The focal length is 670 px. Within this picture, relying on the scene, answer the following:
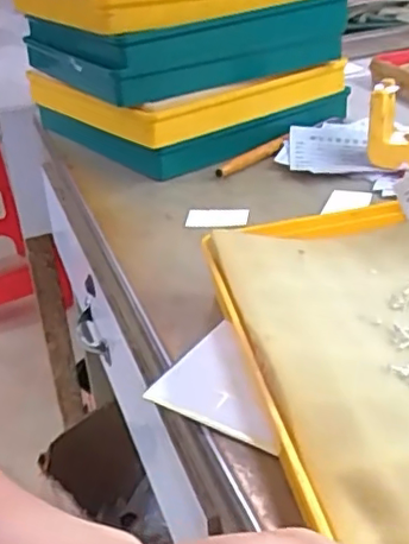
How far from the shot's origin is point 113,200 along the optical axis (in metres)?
0.620

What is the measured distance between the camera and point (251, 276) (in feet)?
1.266

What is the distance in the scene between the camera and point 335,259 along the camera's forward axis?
0.423 metres

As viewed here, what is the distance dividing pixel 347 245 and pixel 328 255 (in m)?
0.020

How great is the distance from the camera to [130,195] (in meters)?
0.623

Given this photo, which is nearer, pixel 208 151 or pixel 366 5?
pixel 208 151

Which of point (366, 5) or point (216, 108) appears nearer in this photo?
point (216, 108)

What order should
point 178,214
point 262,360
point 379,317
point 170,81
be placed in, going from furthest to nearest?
point 170,81
point 178,214
point 379,317
point 262,360

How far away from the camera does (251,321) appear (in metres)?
0.351

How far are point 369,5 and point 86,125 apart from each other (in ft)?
1.878

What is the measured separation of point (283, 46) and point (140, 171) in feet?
0.619

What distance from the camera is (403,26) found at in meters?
1.007

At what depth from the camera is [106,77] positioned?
615 mm

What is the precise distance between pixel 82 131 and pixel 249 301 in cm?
42.5

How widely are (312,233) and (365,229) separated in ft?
0.124

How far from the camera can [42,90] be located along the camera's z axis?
29.45 inches

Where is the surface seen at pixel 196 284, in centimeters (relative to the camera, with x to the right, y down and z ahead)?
(-0.5, 0.8, 46.3)

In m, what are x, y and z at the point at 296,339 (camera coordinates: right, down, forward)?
(0.046, 0.033, 0.341)

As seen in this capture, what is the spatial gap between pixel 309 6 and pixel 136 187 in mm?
256

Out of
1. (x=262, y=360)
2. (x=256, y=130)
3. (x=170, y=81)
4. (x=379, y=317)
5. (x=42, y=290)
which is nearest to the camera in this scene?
(x=262, y=360)

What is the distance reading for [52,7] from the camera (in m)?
0.645

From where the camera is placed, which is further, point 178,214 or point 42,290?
point 42,290

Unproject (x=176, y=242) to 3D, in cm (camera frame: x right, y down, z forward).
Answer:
(-2.2, -2.3, 53.1)
